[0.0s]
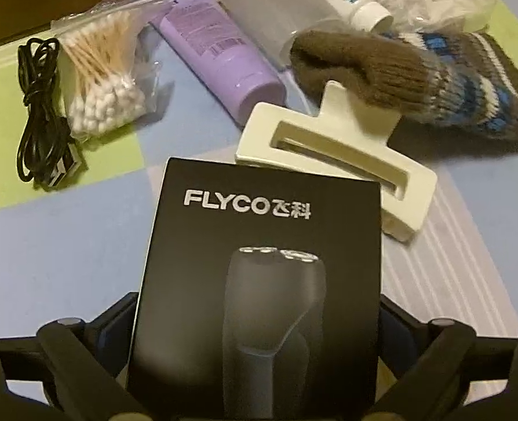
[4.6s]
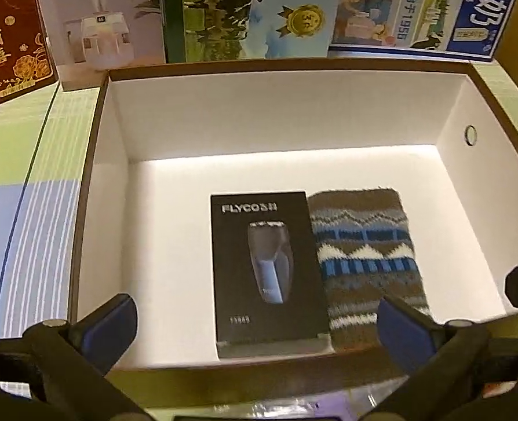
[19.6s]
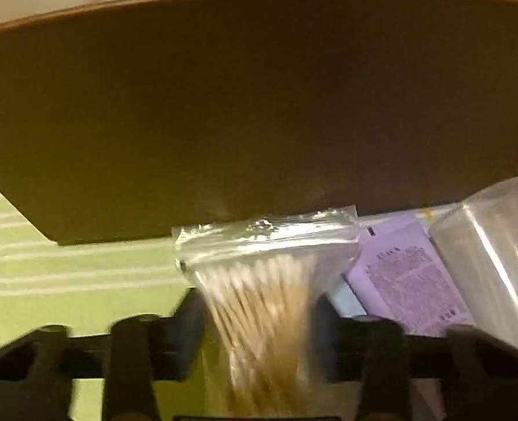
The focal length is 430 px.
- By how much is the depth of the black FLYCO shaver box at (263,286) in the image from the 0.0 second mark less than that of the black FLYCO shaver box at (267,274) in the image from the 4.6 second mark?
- 0.190 m
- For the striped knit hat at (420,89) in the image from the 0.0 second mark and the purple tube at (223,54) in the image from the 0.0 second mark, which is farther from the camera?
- The purple tube
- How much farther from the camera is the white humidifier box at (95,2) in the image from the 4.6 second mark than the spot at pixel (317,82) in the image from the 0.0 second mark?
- 0.196 m
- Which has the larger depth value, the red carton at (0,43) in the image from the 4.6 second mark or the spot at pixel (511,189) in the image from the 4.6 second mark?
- The red carton at (0,43) in the image from the 4.6 second mark
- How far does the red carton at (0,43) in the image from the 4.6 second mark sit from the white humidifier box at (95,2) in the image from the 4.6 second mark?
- 0.127 m
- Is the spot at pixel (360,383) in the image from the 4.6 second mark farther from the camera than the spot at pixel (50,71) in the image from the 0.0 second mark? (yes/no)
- Yes
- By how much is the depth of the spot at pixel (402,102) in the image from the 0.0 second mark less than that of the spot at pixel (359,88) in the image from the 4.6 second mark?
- 0.216 m
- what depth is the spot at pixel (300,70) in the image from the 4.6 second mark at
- 0.348 m
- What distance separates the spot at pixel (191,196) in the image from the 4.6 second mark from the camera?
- 0.394 m
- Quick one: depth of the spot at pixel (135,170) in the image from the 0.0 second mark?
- 0.195 m
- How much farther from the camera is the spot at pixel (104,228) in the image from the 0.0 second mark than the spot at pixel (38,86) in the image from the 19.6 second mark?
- 0.093 m
